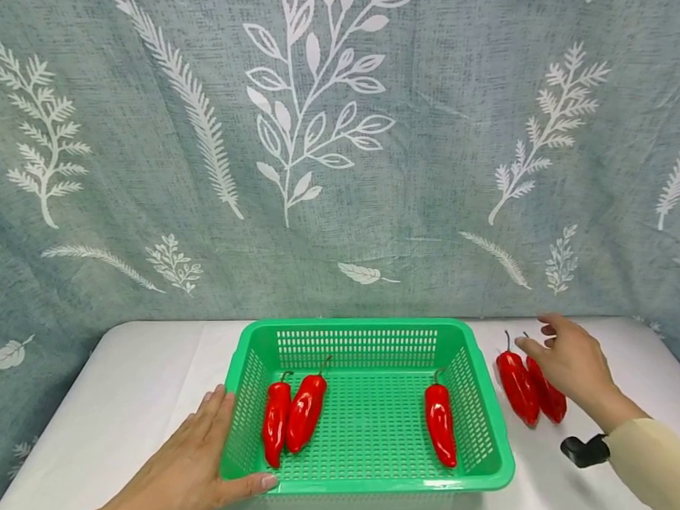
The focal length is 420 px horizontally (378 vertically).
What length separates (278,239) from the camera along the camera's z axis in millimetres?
626

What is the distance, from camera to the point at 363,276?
0.664 m

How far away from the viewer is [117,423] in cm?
62.4

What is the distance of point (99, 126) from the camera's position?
50.7 cm

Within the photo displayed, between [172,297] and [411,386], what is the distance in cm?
44.3

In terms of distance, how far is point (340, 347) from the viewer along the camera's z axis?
0.670 meters

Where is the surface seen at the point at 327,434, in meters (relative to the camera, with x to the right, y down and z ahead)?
(-0.017, 0.284, 0.593)

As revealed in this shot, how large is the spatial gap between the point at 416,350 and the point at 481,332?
5.96 inches

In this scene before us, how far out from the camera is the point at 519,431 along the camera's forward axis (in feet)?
1.953

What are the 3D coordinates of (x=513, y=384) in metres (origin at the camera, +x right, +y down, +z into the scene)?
(0.268, 0.223, 0.628)

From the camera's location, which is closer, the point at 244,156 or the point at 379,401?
the point at 244,156

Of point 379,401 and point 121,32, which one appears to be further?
point 379,401

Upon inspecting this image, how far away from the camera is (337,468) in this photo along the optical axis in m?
0.554

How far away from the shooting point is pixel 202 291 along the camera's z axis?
73.8cm

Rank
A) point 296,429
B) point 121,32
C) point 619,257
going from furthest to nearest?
point 619,257, point 296,429, point 121,32

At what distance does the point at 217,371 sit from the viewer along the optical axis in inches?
27.26

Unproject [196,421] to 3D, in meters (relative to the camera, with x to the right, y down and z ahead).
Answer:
(-0.169, 0.218, 0.499)

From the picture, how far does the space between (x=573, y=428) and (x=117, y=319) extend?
2.559 ft

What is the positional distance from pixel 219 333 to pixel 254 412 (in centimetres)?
21.3

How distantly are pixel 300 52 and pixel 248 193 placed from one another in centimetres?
20.2

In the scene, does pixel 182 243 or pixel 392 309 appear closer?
pixel 182 243

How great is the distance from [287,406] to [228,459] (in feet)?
0.394

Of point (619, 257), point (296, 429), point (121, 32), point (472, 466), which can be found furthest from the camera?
point (619, 257)
